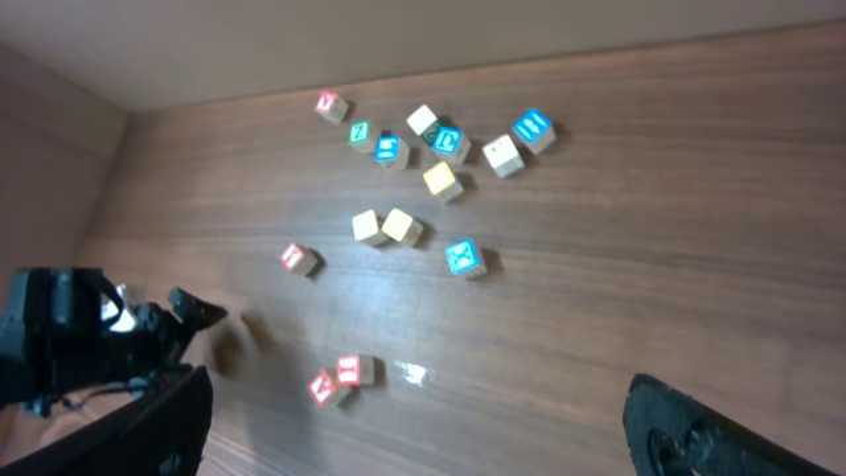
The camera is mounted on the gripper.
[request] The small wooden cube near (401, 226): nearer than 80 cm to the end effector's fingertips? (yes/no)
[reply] yes
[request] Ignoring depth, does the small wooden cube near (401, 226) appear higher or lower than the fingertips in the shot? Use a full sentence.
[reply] The small wooden cube near (401, 226) is higher in the shot.
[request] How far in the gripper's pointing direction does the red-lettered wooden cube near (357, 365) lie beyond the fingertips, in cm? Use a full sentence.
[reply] Along the tool axis, the red-lettered wooden cube near (357, 365) sits beyond the tool tip by 28.8 cm.
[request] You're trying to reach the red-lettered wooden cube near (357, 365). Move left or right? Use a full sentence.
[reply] Relative to the end effector, the red-lettered wooden cube near (357, 365) falls on the left.
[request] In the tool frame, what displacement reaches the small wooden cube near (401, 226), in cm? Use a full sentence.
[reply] The hand-frame displacement from the fingertips to the small wooden cube near (401, 226) is 2.3 cm to the left, 12.0 cm down and 37.3 cm forward.
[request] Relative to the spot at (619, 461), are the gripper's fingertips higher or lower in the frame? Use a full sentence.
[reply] The gripper's fingertips are higher in the frame.
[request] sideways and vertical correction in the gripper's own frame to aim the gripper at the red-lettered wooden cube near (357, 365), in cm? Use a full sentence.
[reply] To center the red-lettered wooden cube near (357, 365) on the tool axis, the gripper moves 6.8 cm to the left and 24.5 cm down.
